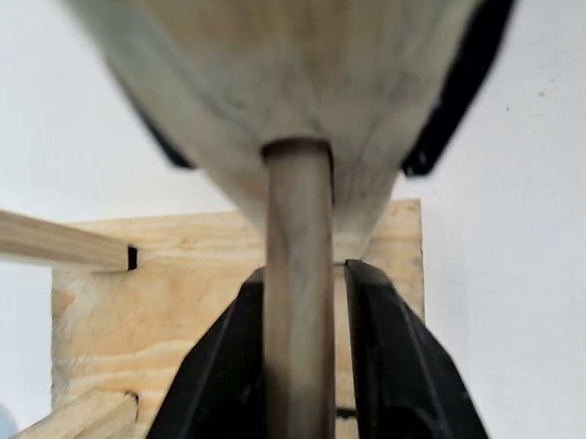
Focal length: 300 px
Question: Please report the distance between the lens and the round dowel crossbar located at (x=298, y=204). Spell it out.
Answer: fifty-nine millimetres

Question: how far behind point (x=359, y=10), depth-wise, is point (x=54, y=178)? Spell it out.
Answer: one hundred ninety-seven millimetres

Question: How much distance separates the camera from point (x=564, y=333)? Spell it out.
Answer: one hundred forty-nine millimetres

Question: Which is nearer in depth, point (x=307, y=142) or point (x=69, y=168)?
Answer: point (x=307, y=142)

Question: Camera-to-point (x=257, y=176) range? Spell it out.
Answer: seventy-two millimetres

Question: please estimate depth for point (x=547, y=365)
Spell it out.
Answer: one hundred forty-nine millimetres

